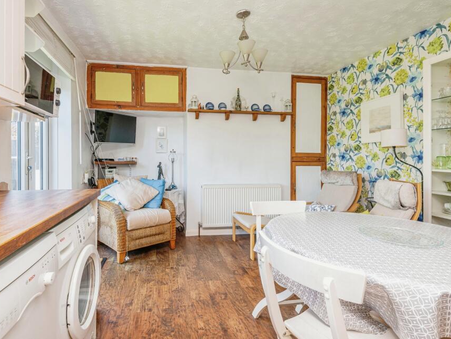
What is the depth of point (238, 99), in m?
3.387
